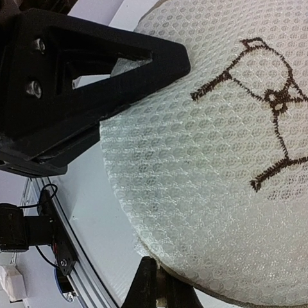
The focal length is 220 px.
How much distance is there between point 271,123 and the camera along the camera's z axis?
0.07 metres

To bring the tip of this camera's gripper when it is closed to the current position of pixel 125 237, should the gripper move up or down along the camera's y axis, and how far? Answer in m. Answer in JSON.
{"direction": "down", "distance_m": 0.067}

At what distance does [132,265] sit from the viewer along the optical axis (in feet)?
0.93

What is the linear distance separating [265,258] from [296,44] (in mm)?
81

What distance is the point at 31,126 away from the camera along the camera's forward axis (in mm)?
63

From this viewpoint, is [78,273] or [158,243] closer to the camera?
[158,243]

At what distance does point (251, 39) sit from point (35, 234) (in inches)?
17.51

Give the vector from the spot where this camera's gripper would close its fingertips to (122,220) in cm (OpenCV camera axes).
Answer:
(-4.9, 4.4, 21.2)

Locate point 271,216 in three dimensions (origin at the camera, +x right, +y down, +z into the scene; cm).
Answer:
(3.7, 2.0, 6.2)

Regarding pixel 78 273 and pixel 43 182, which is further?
pixel 43 182

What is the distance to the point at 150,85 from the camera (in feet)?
0.27

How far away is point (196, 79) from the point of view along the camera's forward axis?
0.08 metres

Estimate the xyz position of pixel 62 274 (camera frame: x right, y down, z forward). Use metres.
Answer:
(-0.199, 0.258, 0.399)

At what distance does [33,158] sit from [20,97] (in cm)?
3.2

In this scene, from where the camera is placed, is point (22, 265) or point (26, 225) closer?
point (26, 225)

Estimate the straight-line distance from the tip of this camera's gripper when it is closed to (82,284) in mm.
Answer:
341

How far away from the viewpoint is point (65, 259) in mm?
369

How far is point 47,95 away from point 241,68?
7.4cm

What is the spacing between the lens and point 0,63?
0.212 ft

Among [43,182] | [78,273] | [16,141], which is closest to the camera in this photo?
[16,141]

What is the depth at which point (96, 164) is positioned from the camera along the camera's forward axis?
0.36 meters

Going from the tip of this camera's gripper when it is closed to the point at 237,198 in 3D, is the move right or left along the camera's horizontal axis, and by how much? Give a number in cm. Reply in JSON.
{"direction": "right", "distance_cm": 2.4}

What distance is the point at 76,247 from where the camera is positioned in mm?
373

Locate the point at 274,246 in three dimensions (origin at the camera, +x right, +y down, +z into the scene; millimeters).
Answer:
(39, 30, 60)

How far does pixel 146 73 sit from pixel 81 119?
1.19 inches

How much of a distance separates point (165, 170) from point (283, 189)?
4.1cm

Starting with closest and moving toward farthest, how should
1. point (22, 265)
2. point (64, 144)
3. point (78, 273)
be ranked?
point (64, 144)
point (78, 273)
point (22, 265)
